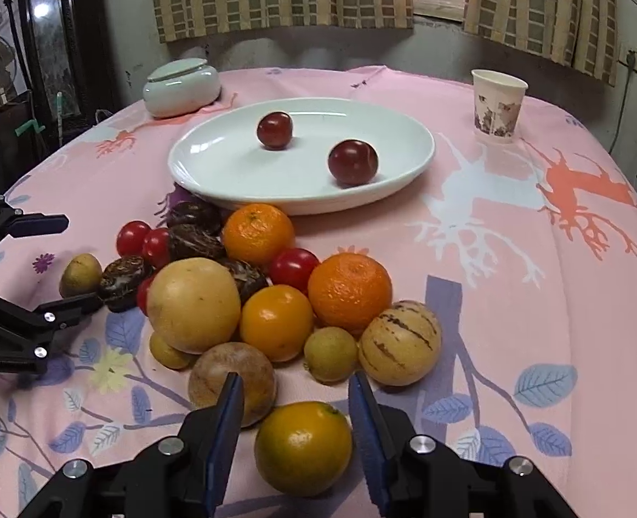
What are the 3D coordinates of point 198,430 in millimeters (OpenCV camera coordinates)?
(-33, 47, 81)

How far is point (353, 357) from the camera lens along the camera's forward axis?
0.499 feet

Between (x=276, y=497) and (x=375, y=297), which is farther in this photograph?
(x=375, y=297)

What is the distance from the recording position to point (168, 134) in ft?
1.420

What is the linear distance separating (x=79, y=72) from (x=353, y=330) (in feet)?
5.298

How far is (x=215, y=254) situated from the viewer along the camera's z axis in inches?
8.29

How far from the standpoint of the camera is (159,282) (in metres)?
0.144

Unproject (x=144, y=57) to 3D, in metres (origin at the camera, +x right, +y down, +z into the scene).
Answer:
(-0.748, -0.931, 1.173)

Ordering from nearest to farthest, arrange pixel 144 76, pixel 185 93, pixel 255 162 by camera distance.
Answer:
pixel 255 162 < pixel 185 93 < pixel 144 76

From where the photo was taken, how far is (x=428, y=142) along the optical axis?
29.7cm

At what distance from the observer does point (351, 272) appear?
0.173 metres

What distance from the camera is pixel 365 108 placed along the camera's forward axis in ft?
1.254

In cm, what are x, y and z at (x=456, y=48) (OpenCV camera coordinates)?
(43.0, -65.8, 83.1)

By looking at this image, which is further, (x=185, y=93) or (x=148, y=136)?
(x=185, y=93)

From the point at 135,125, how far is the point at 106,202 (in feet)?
0.902

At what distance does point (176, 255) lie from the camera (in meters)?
0.205

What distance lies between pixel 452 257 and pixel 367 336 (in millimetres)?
109

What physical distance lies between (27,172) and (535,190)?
2.080 metres

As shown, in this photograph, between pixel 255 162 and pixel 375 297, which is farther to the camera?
pixel 255 162

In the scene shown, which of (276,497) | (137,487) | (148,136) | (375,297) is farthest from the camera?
(148,136)

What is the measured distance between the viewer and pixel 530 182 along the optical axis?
290 mm

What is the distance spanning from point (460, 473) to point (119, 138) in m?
0.588

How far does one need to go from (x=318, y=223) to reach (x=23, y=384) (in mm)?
250
